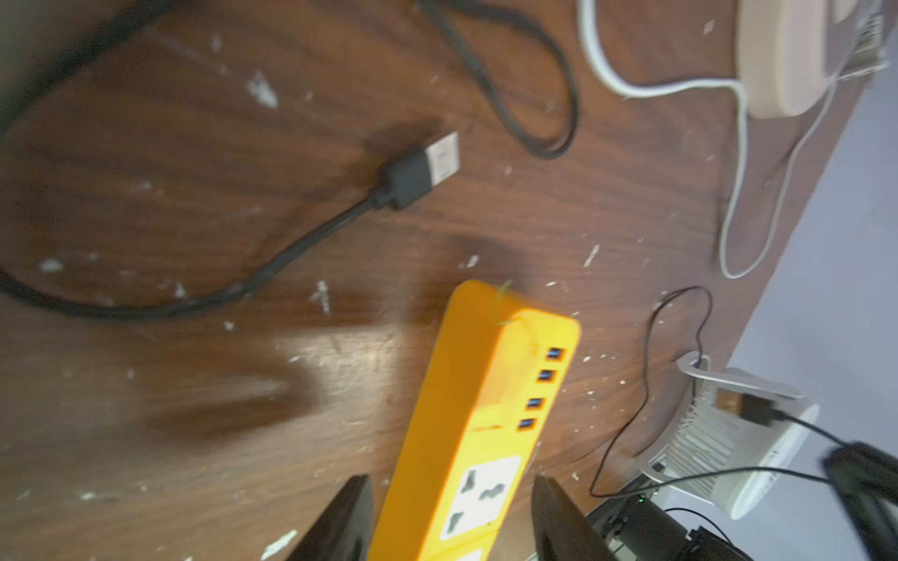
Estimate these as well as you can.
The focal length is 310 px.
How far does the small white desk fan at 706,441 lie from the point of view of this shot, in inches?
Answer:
11.5 in
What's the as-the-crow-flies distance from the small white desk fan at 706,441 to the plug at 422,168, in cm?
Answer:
35.7 cm
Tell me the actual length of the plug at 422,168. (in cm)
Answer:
3.2 cm
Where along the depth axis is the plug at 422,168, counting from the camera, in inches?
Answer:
3.6 in
